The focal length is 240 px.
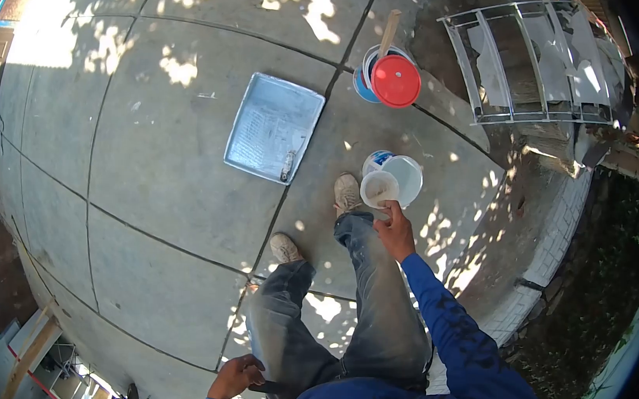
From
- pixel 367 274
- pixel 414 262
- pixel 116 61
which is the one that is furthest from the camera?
pixel 116 61

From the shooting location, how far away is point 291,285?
756 mm

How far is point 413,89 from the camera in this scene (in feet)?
2.263

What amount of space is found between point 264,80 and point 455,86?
851 millimetres

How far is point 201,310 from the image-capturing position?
3.588 ft

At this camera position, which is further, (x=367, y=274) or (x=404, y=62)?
(x=404, y=62)

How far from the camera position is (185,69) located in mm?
735

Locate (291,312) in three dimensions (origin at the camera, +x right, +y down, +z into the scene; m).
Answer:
(-0.069, 0.290, 0.568)

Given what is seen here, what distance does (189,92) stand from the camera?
2.517ft

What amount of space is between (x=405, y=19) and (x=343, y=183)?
774 millimetres

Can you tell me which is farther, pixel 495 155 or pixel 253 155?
pixel 495 155

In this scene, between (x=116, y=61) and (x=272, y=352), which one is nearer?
(x=272, y=352)

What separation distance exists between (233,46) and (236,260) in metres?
0.899

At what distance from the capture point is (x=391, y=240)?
49.9 cm

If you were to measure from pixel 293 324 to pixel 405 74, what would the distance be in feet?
2.668

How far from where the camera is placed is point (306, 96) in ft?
2.674

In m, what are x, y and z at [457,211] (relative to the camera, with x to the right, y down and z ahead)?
(0.693, 0.057, 1.060)

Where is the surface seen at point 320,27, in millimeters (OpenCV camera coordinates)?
(14, -661, 751)

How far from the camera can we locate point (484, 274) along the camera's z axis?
1265 mm

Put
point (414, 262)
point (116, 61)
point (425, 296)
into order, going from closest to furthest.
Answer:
point (425, 296)
point (414, 262)
point (116, 61)

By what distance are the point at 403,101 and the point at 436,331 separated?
0.663m

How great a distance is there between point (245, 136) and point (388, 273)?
0.664m

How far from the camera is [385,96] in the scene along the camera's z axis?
2.269ft
